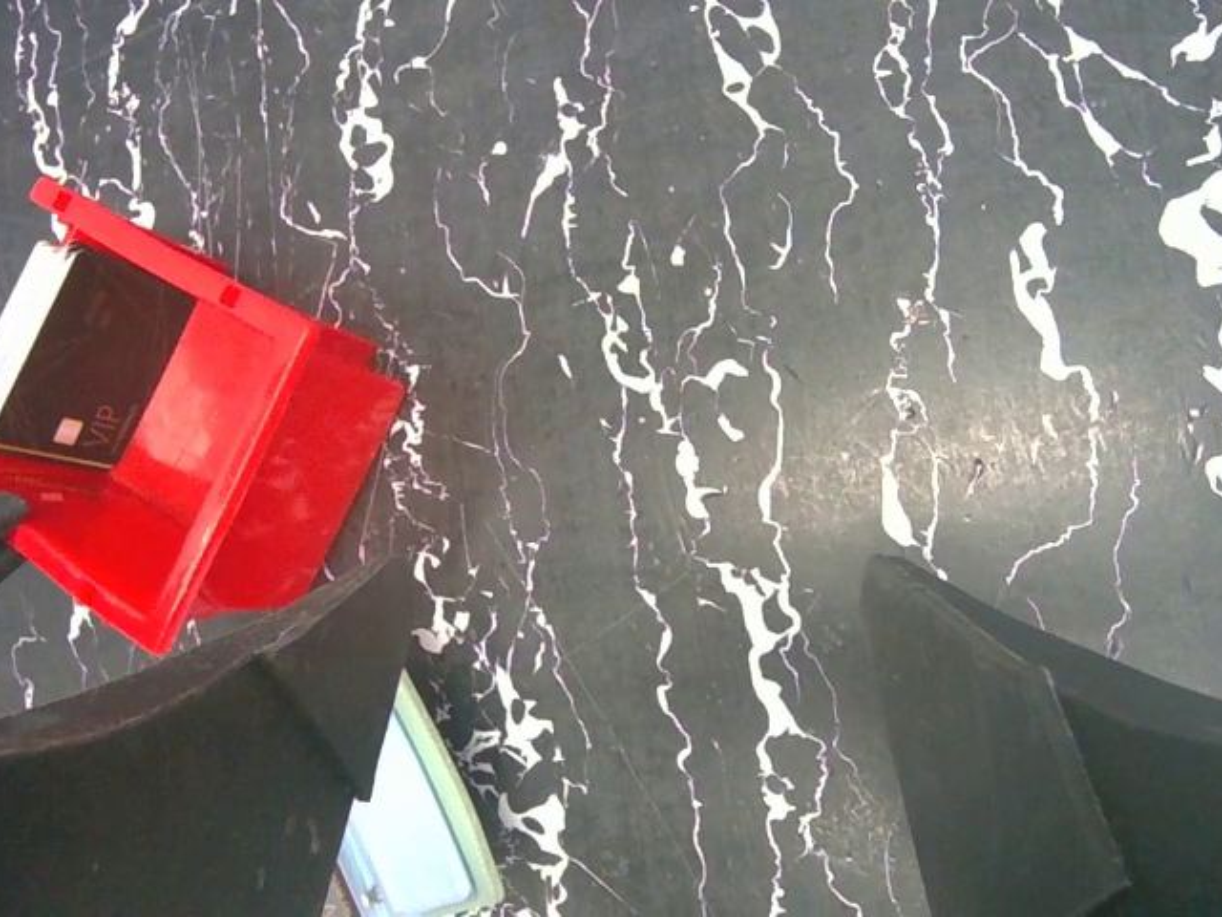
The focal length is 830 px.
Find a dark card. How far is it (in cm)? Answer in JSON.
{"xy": [119, 314], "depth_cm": 34.7}
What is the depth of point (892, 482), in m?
0.282
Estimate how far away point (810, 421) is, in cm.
29.2
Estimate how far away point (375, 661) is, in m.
0.134
